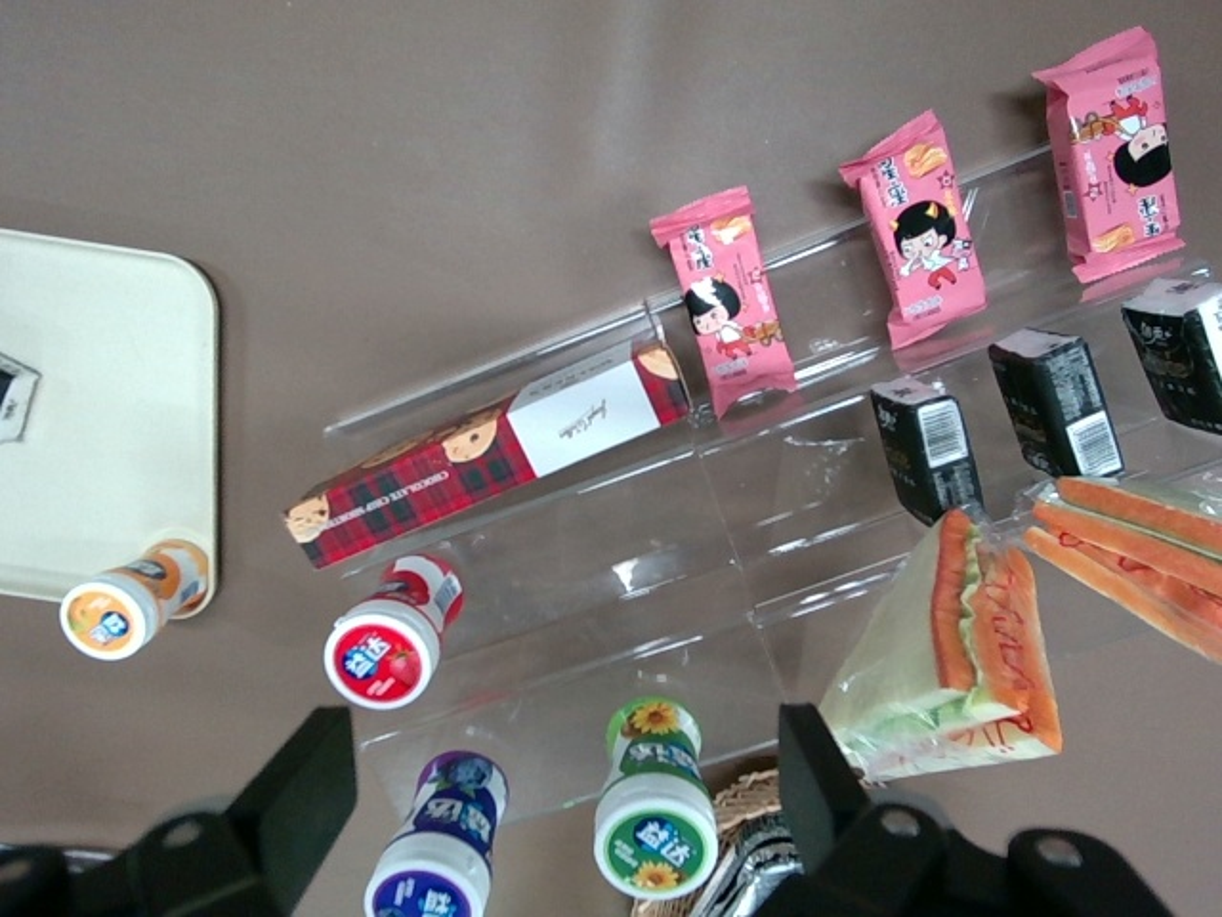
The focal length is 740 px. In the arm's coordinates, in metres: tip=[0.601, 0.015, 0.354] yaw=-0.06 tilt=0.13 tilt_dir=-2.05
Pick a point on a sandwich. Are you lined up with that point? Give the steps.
Sandwich: at (946, 660)
Spot straight below the gripper: (627, 444)
Gap right in the image ≈ 0.129 m
Gap up in the image ≈ -0.059 m
Image right, in the arm's axes = (cos(yaw), sin(yaw)) = (cos(-0.06), sin(-0.06)) = (0.998, -0.060)
Image up, in the arm's axes = (-sin(yaw), cos(yaw)) = (0.060, 0.998)
Move = gap right × image right + gap up × image up = 0.129 × (0.998, -0.060) + (-0.059) × (0.060, 0.998) = (0.125, -0.067) m
Goal = tip + move = (0.601, 0.015) + (0.125, -0.067) = (0.726, -0.052) m
Distance to move = √(0.125² + (-0.067)²) = 0.142 m
Lined up (within 0.02 m)? 0.142 ≥ 0.02, so no
